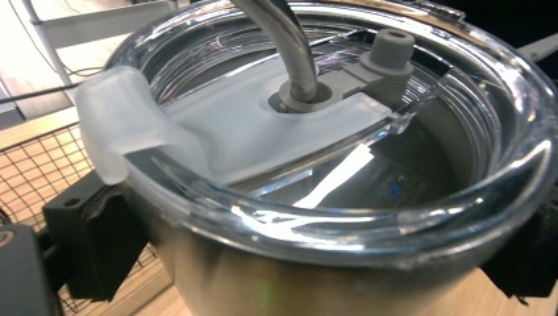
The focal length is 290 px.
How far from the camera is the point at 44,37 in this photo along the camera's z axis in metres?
1.50

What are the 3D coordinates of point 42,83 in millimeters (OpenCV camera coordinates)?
(-1479, -467, 1772)

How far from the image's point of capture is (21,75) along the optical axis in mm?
1840

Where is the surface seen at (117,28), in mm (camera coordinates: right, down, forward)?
(-956, -770, 1679)

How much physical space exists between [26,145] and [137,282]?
10.99 inches

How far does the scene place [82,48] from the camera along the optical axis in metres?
2.22

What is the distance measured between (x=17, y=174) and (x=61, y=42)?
1673 millimetres

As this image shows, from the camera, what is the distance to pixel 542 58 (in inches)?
10.98

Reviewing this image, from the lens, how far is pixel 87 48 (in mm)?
2229

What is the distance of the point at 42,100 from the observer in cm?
162.2

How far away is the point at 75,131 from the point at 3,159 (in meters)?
0.09

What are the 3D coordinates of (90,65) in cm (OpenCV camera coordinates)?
(-133.3, -65.7, 199.9)

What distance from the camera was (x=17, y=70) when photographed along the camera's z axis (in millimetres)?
1889

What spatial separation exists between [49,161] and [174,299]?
261 mm

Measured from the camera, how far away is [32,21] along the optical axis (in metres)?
1.43

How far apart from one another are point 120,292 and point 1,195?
0.653ft

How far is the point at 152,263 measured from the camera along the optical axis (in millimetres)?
259
